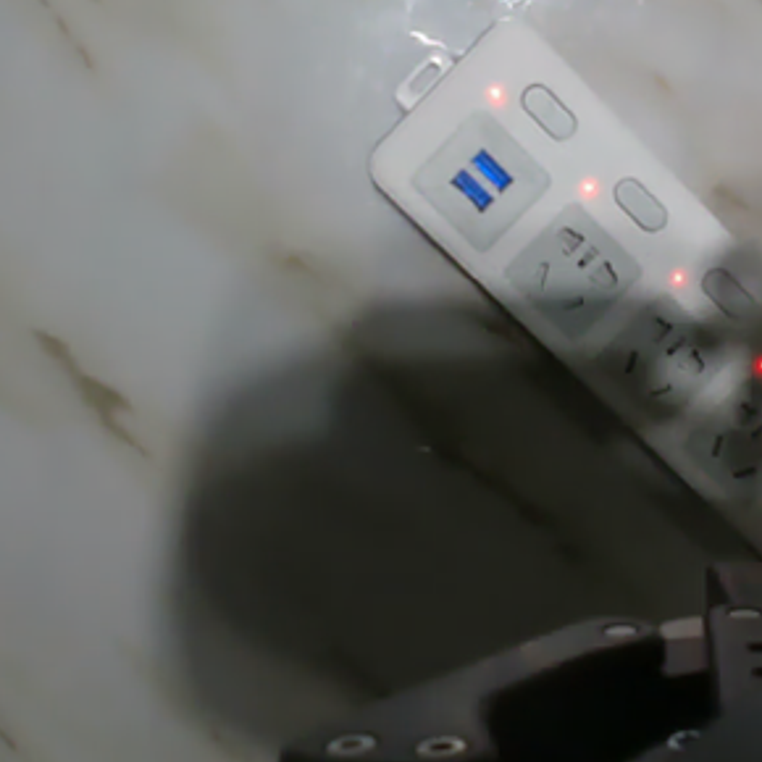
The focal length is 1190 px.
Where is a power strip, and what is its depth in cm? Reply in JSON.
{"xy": [516, 169], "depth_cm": 38.0}
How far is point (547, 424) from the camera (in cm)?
42.7
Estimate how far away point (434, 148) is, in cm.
37.6
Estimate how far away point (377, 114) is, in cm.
40.1
